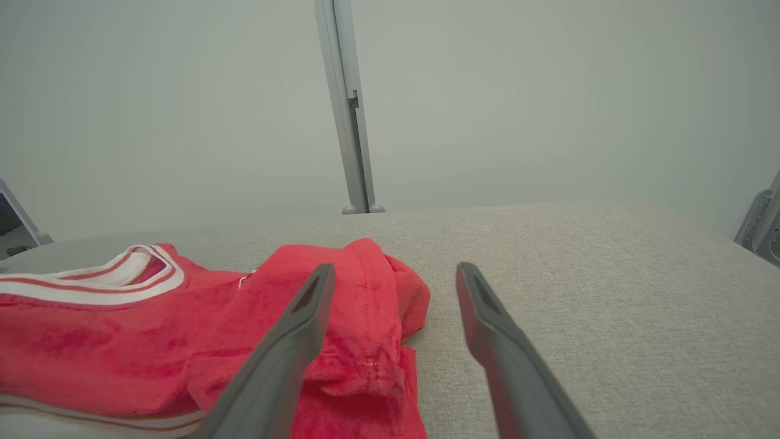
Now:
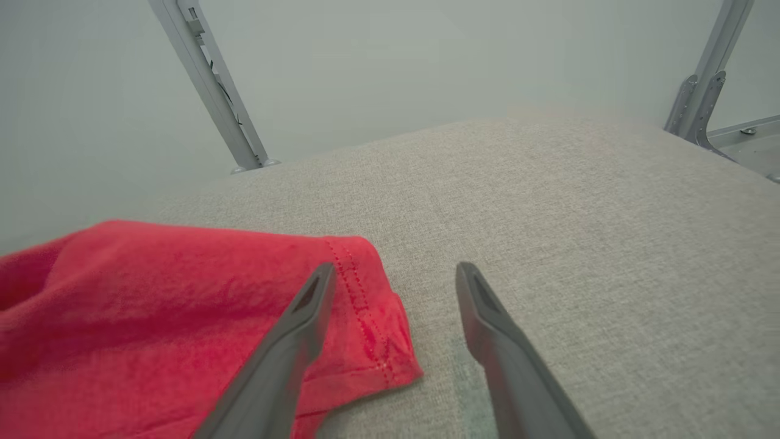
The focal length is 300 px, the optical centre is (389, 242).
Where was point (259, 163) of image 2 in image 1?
[367, 206]
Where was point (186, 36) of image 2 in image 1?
[345, 109]
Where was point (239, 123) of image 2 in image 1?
[361, 173]
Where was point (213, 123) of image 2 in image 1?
[342, 170]
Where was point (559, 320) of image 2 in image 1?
[633, 340]
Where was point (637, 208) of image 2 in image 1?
[692, 286]
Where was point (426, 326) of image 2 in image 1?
[546, 328]
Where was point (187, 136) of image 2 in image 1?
[321, 176]
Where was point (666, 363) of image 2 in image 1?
[701, 373]
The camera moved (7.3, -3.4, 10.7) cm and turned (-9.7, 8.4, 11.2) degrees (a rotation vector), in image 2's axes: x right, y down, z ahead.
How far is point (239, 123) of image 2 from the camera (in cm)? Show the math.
Same point in image 1: (361, 173)
Lens distortion: small
Corrected for the turn = (361, 173) rotated by (9.7, -8.4, -11.2) degrees = (294, 126)
Shift in x = 294 - 239 = 55 px
Pixels from centre = 294 - 389 = -95 px
Depth = (focal length · move right - pixels from centre · move ahead) / shift = (300 · 7.3 - (-95) · 10.7) / 55 = (2190 - (-1016.5)) / 55 = 3206.5 / 55 = 58.3 cm
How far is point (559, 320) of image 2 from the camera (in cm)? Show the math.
Same point in image 1: (633, 340)
Lens distortion: small
Corrected for the turn = (633, 340) rotated by (9.7, -8.4, -11.2) degrees = (570, 241)
Shift in y = 241 - 320 = -79 px
Pixels from centre = 241 - 242 = -1 px
Depth = (focal length · move down - pixels from centre · move ahead) / shift = (300 · (-3.4) - (-1) · 10.7) / (-79) = (-1020 - (-10.7)) / (-79) = -1009.3 / (-79) = 12.8 cm
